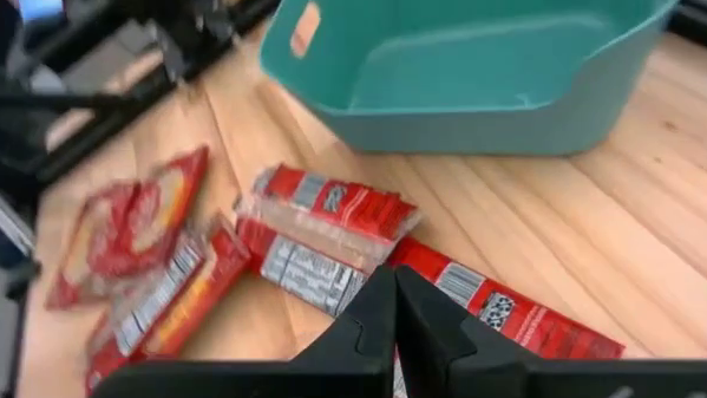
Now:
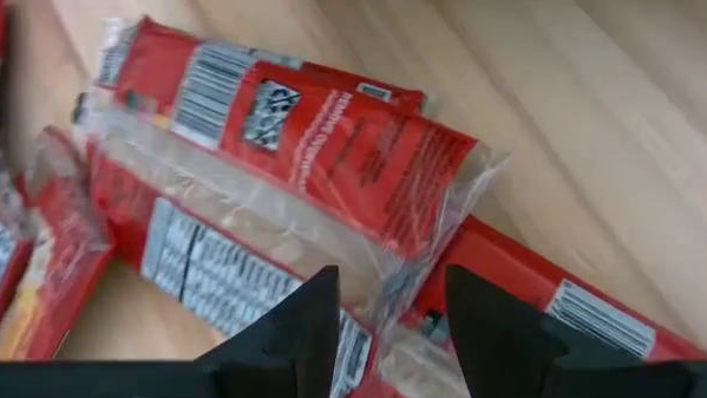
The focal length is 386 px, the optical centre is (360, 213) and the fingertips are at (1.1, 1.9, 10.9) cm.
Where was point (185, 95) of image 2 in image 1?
[298, 192]
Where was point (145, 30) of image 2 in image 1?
[281, 167]
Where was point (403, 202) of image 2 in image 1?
[384, 227]
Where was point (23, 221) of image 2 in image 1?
[202, 249]
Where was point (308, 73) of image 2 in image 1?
[352, 185]
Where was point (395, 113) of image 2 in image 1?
[385, 197]
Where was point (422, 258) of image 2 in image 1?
[390, 245]
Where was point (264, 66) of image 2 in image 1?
[334, 181]
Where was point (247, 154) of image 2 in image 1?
[323, 213]
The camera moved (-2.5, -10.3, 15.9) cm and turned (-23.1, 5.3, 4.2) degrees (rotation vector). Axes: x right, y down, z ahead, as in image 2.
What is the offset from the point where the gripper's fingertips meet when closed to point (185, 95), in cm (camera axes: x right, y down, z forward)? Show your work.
Same point in image 1: (298, 192)
Lens distortion: small
With the camera's turn undone = (298, 192) rotated by (23.1, -5.3, -4.2) degrees = (243, 28)
Shift in y = 28 - 95 = -67 px
Pixels from centre = 28 - 213 = -185 px
Depth = (focal length * move down - pixels from centre * move ahead) / shift = (386 * (-10.3) - (-185) * 15.9) / (-67) = (-3975.8 - (-2941.5)) / (-67) = -1034.3 / (-67) = 15.4 cm
Right of the camera = (x - centre x) * depth / focal length = (185 - 360) * 15.4 / 386 = -7.0 cm
Down from the camera = (y - centre y) * depth / focal length = (95 - 213) * 15.4 / 386 = -4.7 cm
From the fingertips = (right, down, depth) - fingertips = (-7.0, -4.7, 15.4) - (1.1, 1.9, 10.9) = (-8.1, -6.6, 4.5) cm
Between the fingers? no
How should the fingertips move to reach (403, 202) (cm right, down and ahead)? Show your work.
Same point in image 1: (384, 227)
Lens distortion: small
With the camera's turn undone = (384, 227) rotated by (23.1, -5.3, -4.2) degrees = (343, 64)
Shift in y = 64 - 202 = -138 px
Pixels from centre = 64 - 213 = -149 px
Depth = (focal length * move down - pixels from centre * move ahead) / shift = (386 * (-10.3) - (-149) * 15.9) / (-138) = (-3975.8 - (-2369.1)) / (-138) = -1606.7 / (-138) = 11.6 cm
Right of the camera = (x - centre x) * depth / focal length = (403 - 360) * 11.6 / 386 = 1.3 cm
Down from the camera = (y - centre y) * depth / focal length = (202 - 213) * 11.6 / 386 = -0.3 cm
From the fingertips = (right, down, depth) - fingertips = (1.3, -0.3, 11.6) - (1.1, 1.9, 10.9) = (0.2, -2.2, 0.7) cm
Between the fingers? no
